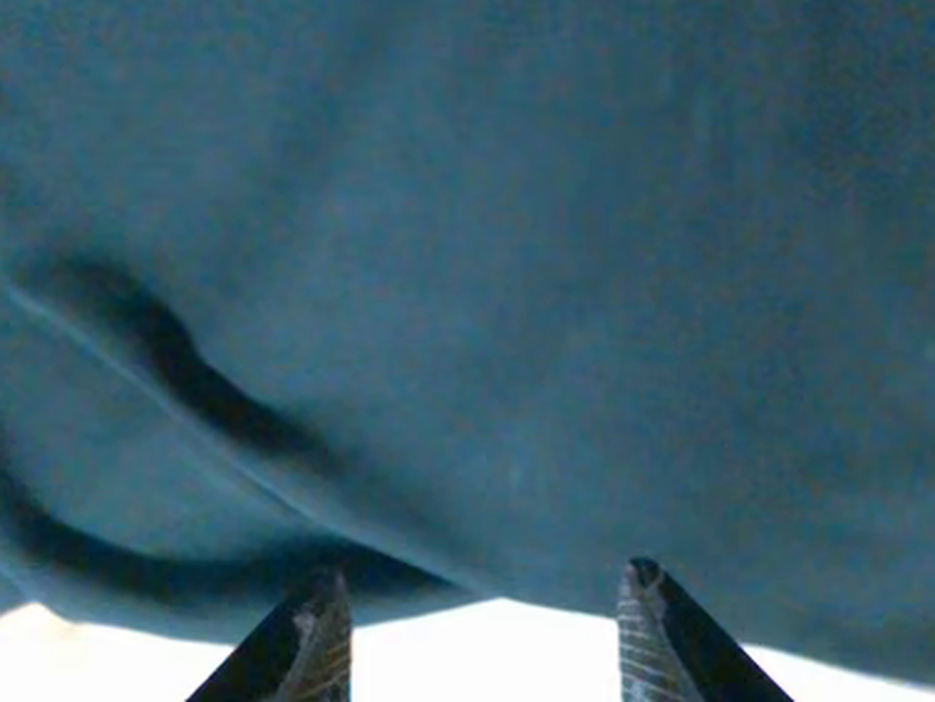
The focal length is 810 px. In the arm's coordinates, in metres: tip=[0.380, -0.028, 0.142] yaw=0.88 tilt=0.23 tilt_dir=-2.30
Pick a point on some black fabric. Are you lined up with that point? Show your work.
Black fabric: pixel (462, 244)
Going straight down, the gripper lands at: (603, 240)
Gap right in the image ≈ -0.042 m
Gap up in the image ≈ -0.005 m
Image right, in the arm's axes = (cos(yaw), sin(yaw)) = (cos(0.88), sin(0.88)) = (0.637, 0.771)
Image up, in the arm's axes = (-sin(yaw), cos(yaw)) = (-0.771, 0.637)
Move = gap right · image right + gap up · image up = -0.042 · (0.637, 0.771) + (-0.005) · (-0.771, 0.637) = (-0.023, -0.036) m
Target = tip + move = (0.380, -0.028) + (-0.023, -0.036) = (0.357, -0.064) m
Length of the move = √((-0.023)² + (-0.036)²) = 0.043 m
Lined up (within 0.02 m)? 0.043 ≥ 0.02, so no
